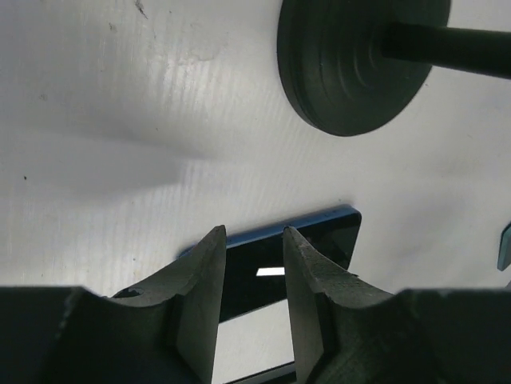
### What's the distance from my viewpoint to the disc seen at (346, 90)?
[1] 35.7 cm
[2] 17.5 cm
[2] 17.5 cm

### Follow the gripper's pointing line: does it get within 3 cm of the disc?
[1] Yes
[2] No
[2] No

